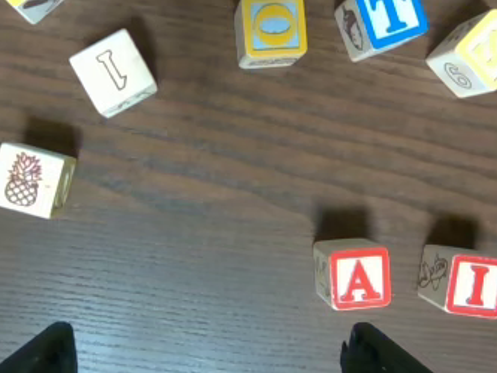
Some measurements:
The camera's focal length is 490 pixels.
Question: If a detector's box for the pineapple block @ (29, 188) landed squarely on the cube @ (379, 17), is the box displaced to the right or left of where it belongs?
A. right B. left
Answer: A

Question: To avoid crossing, the arm entering from the image's left edge should take which object, the cube @ (379, 17) or the pineapple block @ (29, 188)?
A. the pineapple block B. the cube
Answer: A

